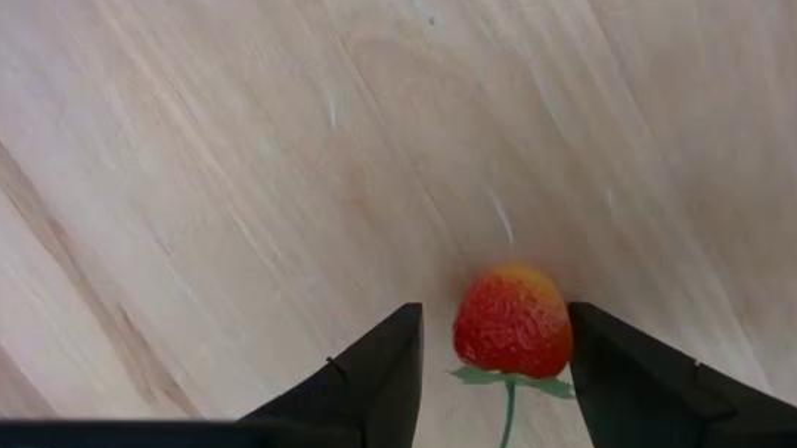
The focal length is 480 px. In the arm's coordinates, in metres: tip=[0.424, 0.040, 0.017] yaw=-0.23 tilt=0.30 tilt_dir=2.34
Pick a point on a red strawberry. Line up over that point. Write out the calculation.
Red strawberry: pixel (512, 338)
Going straight down, the gripper lands at: (497, 322)
Offset right in the picture ≈ 0.005 m
Offset up in the picture ≈ 0.001 m
Picture right, in the arm's axes = (cos(yaw), sin(yaw)) = (cos(-0.23), sin(-0.23)) = (0.974, -0.228)
Picture up, in the arm's axes = (-sin(yaw), cos(yaw)) = (0.228, 0.974)
Move = offset right × picture right + offset up × picture up = 0.005 × (0.974, -0.228) + 0.001 × (0.228, 0.974) = (0.005, 0.000) m
New position = tip + move = (0.424, 0.040) + (0.005, 0.000) = (0.429, 0.040) m
Length of the move = √(0.005² + 0.000²) = 0.005 m
Lined up before the move (within 0.02 m)? 0.005 < 0.02, so yes
